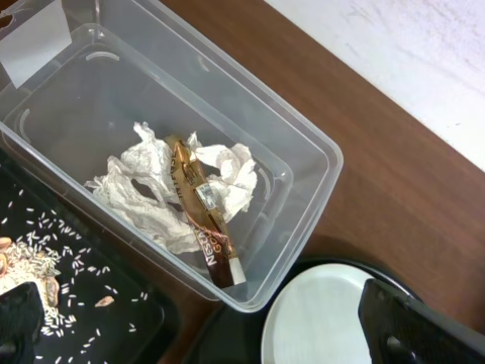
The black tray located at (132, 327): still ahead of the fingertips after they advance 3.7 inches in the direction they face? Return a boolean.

true

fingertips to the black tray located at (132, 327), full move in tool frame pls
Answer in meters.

The hand-frame displacement from the fingertips to the black tray located at (132, 327) is 0.070 meters left, 0.200 meters down and 0.158 meters forward.

